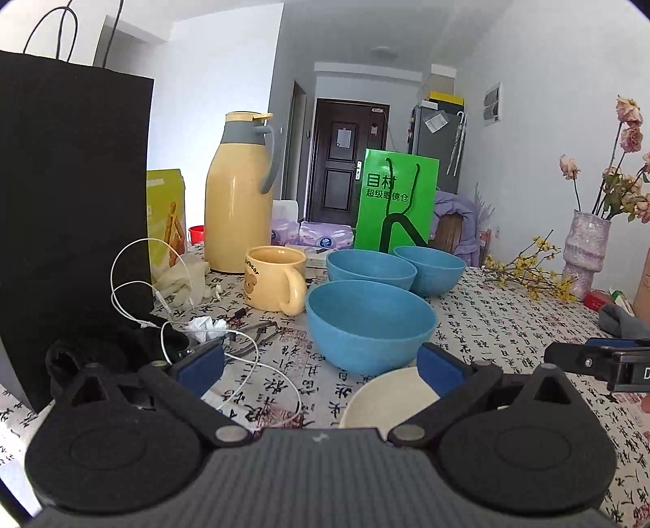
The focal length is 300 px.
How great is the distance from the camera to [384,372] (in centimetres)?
28.7

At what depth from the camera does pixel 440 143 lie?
279.2cm

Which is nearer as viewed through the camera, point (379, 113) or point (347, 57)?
point (347, 57)

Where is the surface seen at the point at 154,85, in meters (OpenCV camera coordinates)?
(-1.822, -2.017, 2.489)

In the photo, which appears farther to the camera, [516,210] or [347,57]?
[347,57]

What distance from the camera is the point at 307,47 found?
10.653ft

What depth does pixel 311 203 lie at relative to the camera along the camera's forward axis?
4920mm

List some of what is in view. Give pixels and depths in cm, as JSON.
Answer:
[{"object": "cream plate", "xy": [388, 400], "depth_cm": 24.9}, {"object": "green bag", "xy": [396, 201], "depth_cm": 64.4}, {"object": "yellow mug", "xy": [276, 278], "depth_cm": 41.2}, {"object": "yellow thermos", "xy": [238, 191], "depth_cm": 51.5}, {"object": "black paper bag", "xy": [73, 228], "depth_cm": 21.8}]

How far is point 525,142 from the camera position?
1.48 metres

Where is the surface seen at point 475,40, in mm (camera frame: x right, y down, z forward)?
(1528, -2301, 2075)

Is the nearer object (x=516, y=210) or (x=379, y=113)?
(x=516, y=210)

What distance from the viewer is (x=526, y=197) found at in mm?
1497

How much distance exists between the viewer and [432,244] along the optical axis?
4.145 feet

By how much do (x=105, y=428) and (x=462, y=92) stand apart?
3.74m

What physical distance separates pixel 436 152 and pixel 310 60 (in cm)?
238.7

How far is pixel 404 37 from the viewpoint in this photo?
2.60 meters

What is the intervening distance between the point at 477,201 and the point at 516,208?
2.471 ft

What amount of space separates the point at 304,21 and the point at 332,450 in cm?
371.2
